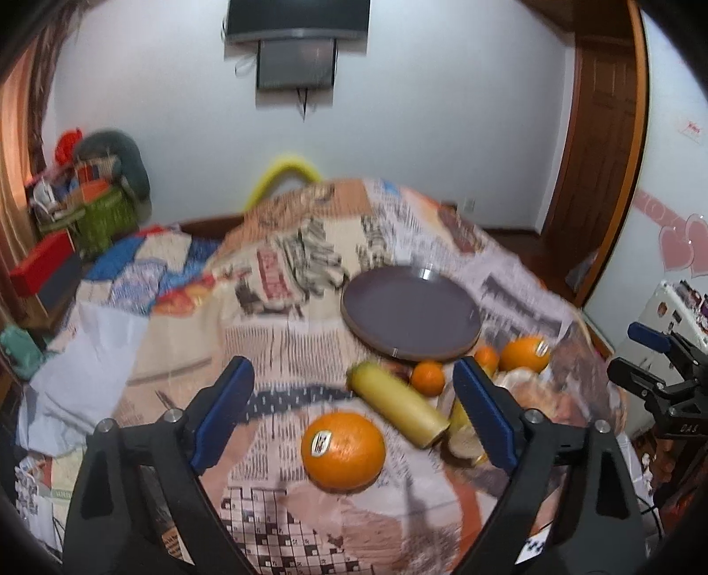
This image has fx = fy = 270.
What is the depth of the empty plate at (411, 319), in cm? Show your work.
Physical size: about 19.2 cm
Edges: (341, 296), (480, 334)
Size in the image = sqrt((480 - 341)^2 + (334 - 296)^2) = 144 px
Depth = focal length * physical size / size in the image = 270 * 19.2 / 144 = 36.0 cm
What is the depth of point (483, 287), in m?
0.43
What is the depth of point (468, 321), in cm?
34.9
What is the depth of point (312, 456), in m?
0.17
